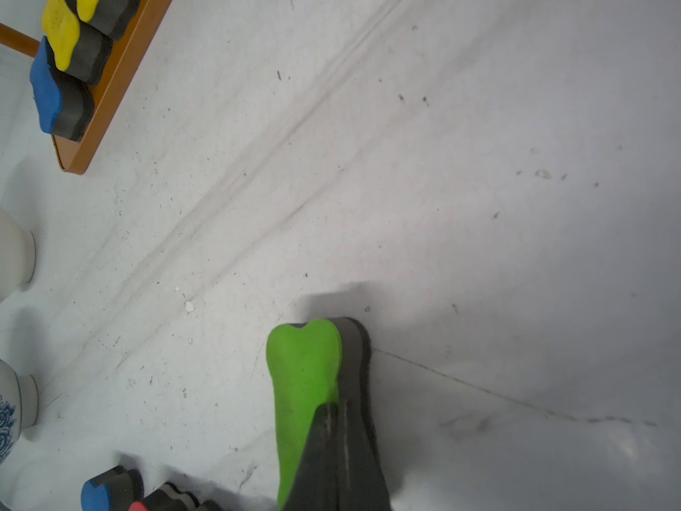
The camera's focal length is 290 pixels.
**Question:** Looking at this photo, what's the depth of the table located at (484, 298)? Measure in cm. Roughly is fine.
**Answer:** About 10 cm.

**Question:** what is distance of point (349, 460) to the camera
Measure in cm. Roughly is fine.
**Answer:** The camera is 7 cm from point (349, 460).

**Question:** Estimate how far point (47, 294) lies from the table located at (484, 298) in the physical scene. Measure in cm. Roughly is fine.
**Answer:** ~37 cm

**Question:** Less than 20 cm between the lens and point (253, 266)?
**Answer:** yes

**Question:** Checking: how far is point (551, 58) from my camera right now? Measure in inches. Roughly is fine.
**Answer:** Roughly 3 in.

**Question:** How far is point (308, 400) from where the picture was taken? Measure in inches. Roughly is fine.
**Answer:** Point (308, 400) sits about 4 in away.

